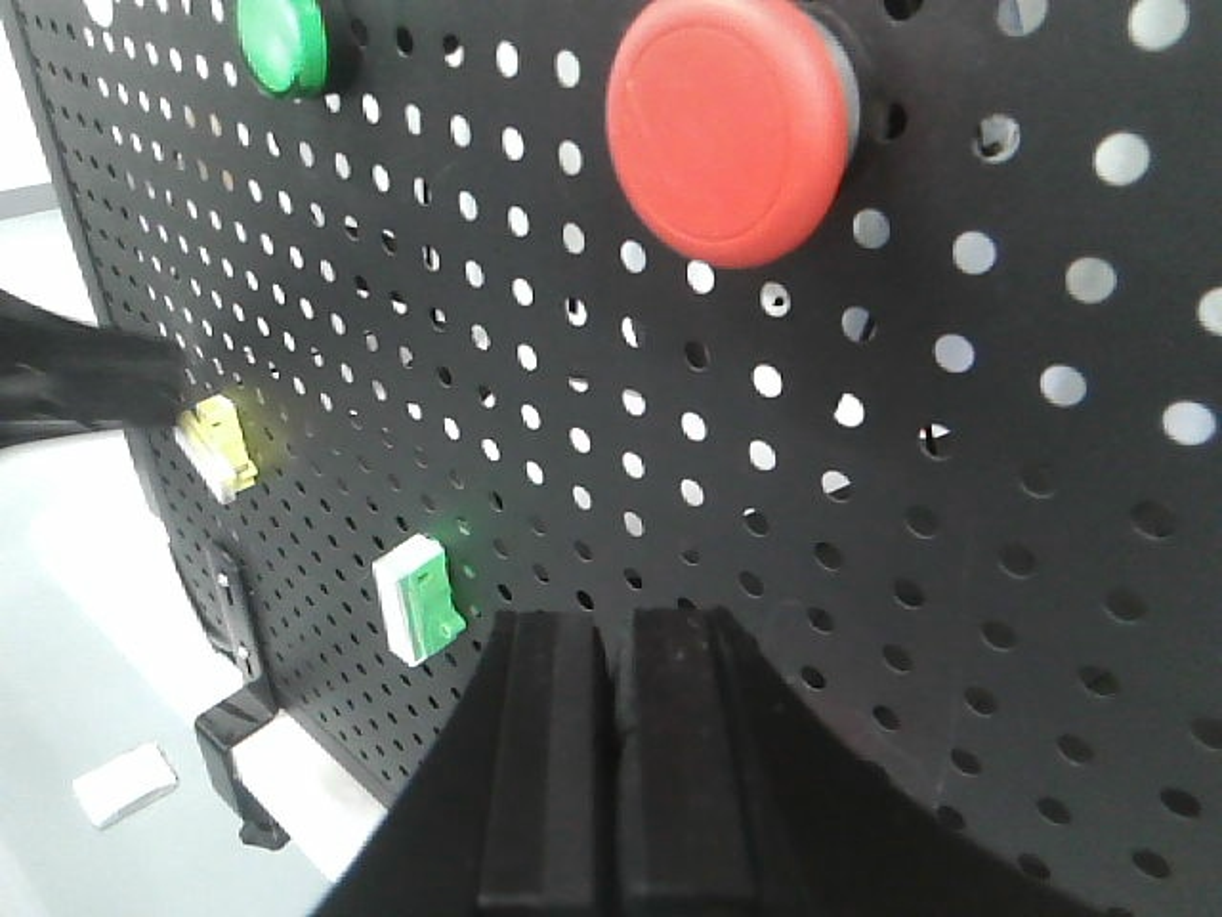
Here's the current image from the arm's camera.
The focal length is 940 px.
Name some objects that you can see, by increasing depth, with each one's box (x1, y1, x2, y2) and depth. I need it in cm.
- red round button: [607, 0, 855, 267], 14.1 cm
- black perforated board: [10, 0, 1222, 915], 16.5 cm
- green round button: [237, 0, 330, 97], 21.2 cm
- green and white switch: [372, 535, 466, 667], 28.1 cm
- yellow and white switch: [176, 394, 258, 504], 35.9 cm
- black bracket: [195, 544, 288, 850], 47.3 cm

